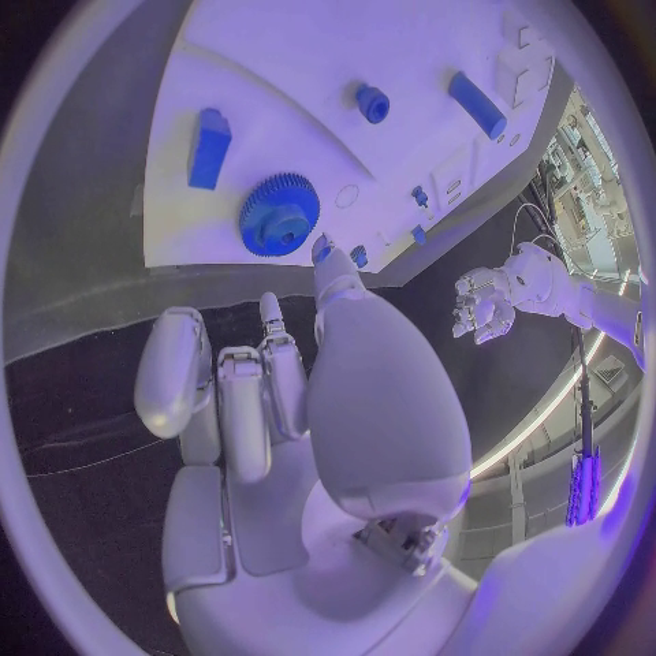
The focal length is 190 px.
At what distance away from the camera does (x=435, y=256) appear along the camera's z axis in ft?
1.836

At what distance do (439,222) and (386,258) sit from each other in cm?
12.6

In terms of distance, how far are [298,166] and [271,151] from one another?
22 mm

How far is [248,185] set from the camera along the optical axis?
3.72 inches

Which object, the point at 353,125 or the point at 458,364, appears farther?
the point at 458,364

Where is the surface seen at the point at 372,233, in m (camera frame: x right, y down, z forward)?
(0.067, -0.100, 0.227)

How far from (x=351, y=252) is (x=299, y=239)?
0.127m

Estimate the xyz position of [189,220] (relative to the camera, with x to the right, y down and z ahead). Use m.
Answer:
(-0.083, -0.054, 0.090)

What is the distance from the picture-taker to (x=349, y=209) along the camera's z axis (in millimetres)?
163

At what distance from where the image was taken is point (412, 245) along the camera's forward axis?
1.115 feet

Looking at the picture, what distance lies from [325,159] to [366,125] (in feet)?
0.112

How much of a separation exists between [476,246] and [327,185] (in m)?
0.762

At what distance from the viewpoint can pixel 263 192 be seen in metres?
0.098

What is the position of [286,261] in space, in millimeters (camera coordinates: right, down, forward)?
(-39, -58, 194)

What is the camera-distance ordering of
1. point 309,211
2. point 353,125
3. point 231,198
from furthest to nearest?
point 309,211 → point 231,198 → point 353,125

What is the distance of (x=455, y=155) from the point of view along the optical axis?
132 millimetres

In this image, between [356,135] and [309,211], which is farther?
[309,211]

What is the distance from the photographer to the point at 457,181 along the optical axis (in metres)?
0.169

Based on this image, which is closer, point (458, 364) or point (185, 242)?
point (185, 242)

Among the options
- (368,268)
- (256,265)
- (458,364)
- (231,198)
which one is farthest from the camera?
(458,364)

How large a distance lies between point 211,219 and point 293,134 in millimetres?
66

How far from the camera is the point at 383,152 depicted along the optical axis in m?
0.101

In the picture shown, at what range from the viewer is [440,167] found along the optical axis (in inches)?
5.74
